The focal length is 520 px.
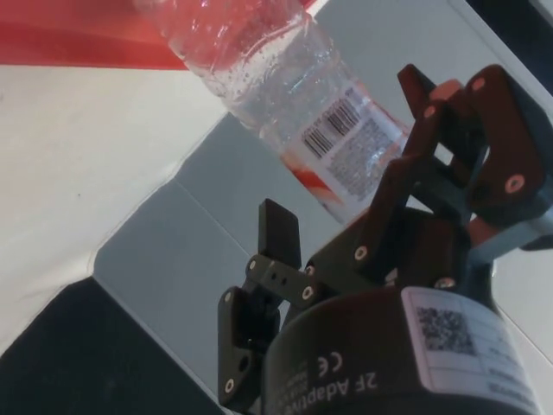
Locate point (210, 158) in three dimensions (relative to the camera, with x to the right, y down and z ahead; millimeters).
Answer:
(-178, -153, 1380)

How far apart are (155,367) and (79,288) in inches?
12.10

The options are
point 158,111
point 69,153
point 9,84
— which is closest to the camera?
point 9,84

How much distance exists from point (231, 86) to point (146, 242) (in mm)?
1307

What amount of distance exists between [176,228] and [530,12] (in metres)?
1.163

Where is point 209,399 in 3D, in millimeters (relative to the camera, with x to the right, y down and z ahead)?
(-201, 534, 1542)

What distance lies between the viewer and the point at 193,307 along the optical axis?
1.504 m

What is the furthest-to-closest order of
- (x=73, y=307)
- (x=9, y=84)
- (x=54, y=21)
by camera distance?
(x=73, y=307)
(x=9, y=84)
(x=54, y=21)

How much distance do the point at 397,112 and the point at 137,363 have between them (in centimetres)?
94.4

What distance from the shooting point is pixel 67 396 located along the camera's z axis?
4.044ft

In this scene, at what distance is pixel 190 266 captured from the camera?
147.4 centimetres

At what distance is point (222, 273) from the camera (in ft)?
4.787

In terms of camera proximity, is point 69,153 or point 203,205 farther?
point 203,205

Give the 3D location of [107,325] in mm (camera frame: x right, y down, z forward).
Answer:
(-470, 299, 1456)

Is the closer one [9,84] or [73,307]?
[9,84]

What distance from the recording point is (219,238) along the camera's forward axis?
56.45 inches

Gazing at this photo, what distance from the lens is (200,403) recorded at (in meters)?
1.508

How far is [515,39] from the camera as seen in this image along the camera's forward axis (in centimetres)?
151.8

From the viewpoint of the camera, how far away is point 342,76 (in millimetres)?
225

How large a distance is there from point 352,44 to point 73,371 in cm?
102.7

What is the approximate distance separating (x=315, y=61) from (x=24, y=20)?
0.389ft

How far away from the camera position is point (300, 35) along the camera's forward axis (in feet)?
0.726

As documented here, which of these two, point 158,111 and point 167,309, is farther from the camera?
point 167,309
